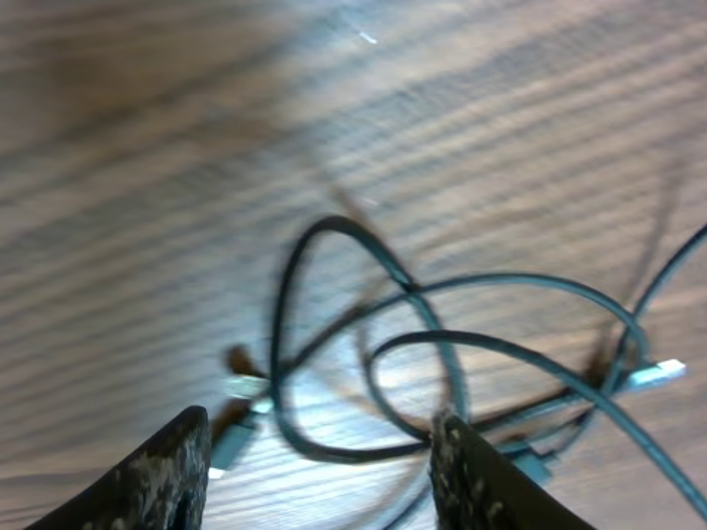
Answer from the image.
When the spot at pixel <651, 376> and the spot at pixel <647, 130> are compared by camera distance, the farther is the spot at pixel <651, 376>.
When the spot at pixel <49, 489> and the spot at pixel <386, 65> are compared by camera distance, the farther is the spot at pixel <49, 489>.
When the spot at pixel <46, 225> and the spot at pixel <581, 308> are compared by camera distance, the farther is the spot at pixel <581, 308>.
The distance between the lens and the spot at pixel <148, 284> is 14.3 centimeters.
